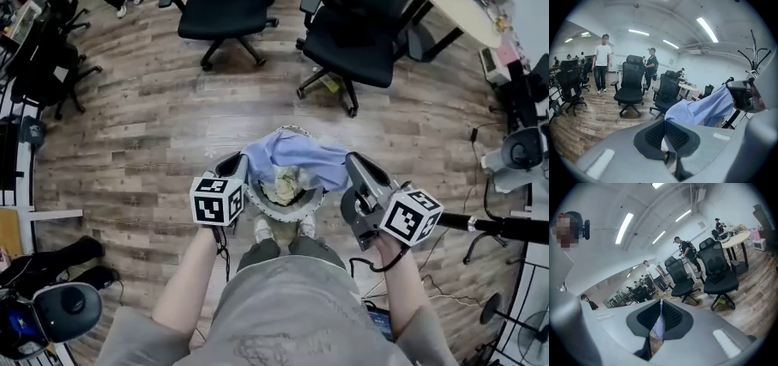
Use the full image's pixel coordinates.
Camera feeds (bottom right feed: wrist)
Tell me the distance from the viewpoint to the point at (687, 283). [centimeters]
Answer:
115
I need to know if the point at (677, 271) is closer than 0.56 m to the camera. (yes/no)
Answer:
No
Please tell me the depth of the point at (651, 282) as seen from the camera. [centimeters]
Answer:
269
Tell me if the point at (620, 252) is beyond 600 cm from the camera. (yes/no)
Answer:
No
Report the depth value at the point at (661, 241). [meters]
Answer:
4.39
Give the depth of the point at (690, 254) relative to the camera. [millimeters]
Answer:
1652
